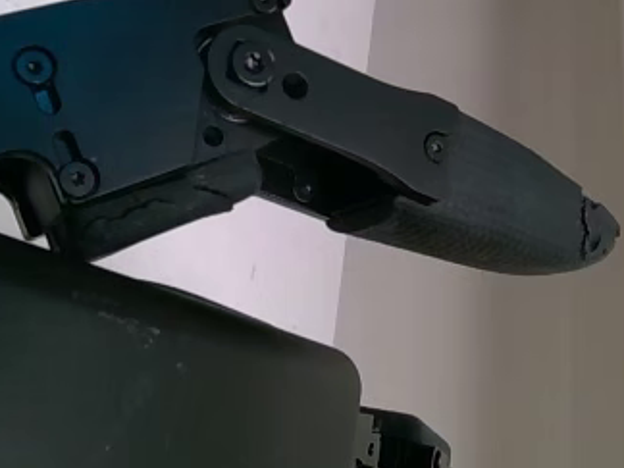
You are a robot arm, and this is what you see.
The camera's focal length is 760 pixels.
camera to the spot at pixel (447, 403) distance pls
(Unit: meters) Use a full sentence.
The estimated depth of the spot at pixel (447, 403) from the camera is 0.684m.
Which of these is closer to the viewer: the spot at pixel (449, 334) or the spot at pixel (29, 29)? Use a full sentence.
Between the spot at pixel (29, 29) and the spot at pixel (449, 334), the nearer to the camera turns out to be the spot at pixel (29, 29).
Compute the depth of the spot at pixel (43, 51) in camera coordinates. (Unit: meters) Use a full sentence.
The depth at the spot at pixel (43, 51) is 0.077m.
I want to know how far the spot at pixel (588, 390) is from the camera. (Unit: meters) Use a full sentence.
The depth at the spot at pixel (588, 390) is 0.648m.
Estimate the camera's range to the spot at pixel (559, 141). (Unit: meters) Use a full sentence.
From the lens, the spot at pixel (559, 141) is about 0.687m away.
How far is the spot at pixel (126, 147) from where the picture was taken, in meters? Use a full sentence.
The spot at pixel (126, 147) sits 0.081m from the camera.
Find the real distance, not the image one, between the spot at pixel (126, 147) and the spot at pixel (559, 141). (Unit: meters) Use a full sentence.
Taking depth into account, the spot at pixel (126, 147) and the spot at pixel (559, 141) are 0.658m apart.
